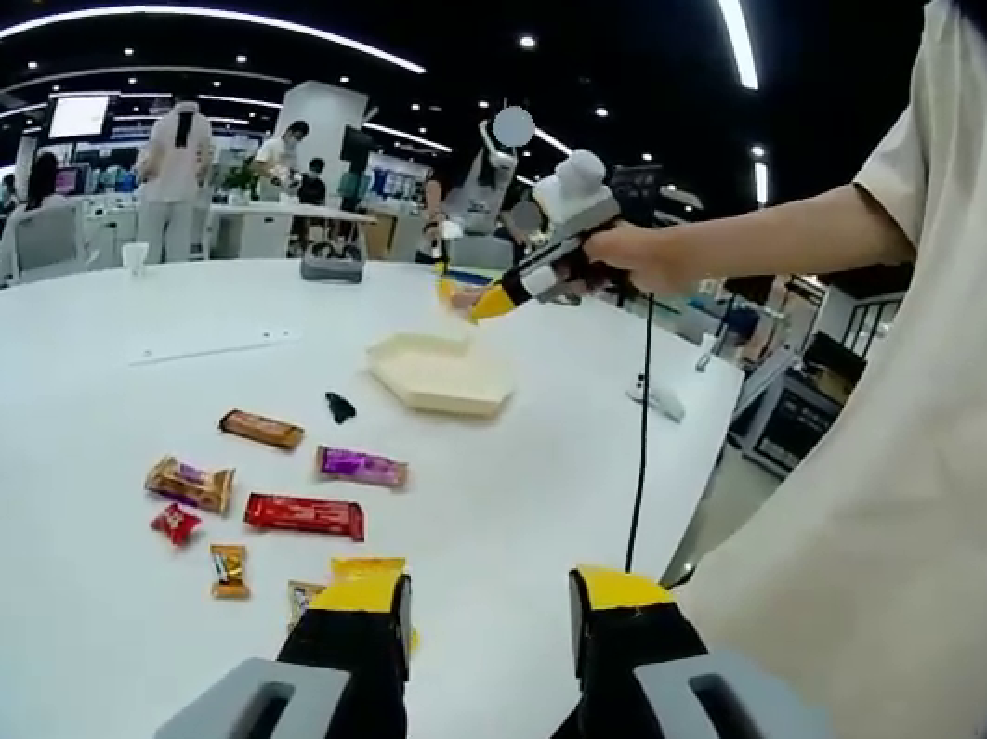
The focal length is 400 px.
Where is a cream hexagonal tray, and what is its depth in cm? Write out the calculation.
Location: (437, 374)
Edge pixels: (369, 366), (511, 381)
Span in pixels = sqrt((511 - 369)^2 + (381 - 366)^2) = 143 px
Real span: about 20.6 cm
Depth = focal length * real span / span in pixels = 400 * 20.6 / 143 = 57.6 cm
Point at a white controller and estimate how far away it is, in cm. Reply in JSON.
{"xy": [664, 398], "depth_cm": 71.0}
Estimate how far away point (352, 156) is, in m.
3.252
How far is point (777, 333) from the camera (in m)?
4.217
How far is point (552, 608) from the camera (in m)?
0.267
